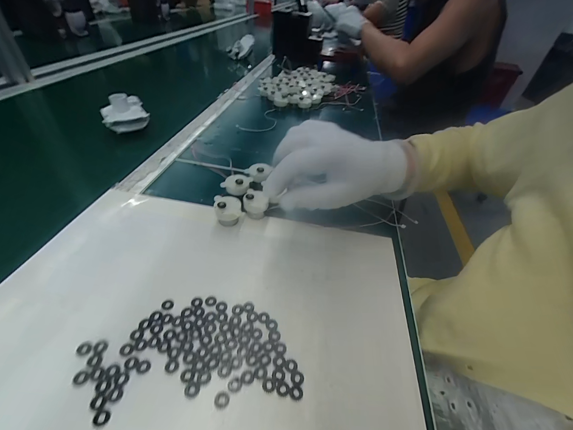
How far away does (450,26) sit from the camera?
707 mm

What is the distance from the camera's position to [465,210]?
1.383 feet

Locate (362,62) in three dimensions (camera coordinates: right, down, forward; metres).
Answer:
(0.291, -0.585, 1.027)

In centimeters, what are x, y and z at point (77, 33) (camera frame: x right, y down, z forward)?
(-75.8, -65.7, 96.9)

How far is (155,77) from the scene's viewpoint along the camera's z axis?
61.24 inches

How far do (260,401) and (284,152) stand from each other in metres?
0.212

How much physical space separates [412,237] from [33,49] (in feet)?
4.449

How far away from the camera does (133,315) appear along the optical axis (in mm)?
240

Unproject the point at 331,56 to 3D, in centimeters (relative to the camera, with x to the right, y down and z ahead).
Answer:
(16.1, -56.7, 95.7)

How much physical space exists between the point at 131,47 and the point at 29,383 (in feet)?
3.301

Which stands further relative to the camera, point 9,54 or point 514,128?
point 9,54

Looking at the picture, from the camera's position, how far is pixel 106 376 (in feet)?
0.668

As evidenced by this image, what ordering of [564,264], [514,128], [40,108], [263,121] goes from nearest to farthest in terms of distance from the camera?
[564,264], [514,128], [263,121], [40,108]

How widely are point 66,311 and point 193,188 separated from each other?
205mm

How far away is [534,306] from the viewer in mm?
181

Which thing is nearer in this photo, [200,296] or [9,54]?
[200,296]

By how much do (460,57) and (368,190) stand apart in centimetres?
77.3

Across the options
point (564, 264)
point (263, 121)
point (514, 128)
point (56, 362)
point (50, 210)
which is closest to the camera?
point (564, 264)

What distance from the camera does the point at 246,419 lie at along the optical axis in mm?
193

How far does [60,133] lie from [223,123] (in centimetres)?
50.2

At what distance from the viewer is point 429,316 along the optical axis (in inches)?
10.64

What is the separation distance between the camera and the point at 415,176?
0.307 meters

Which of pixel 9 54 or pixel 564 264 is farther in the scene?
pixel 9 54
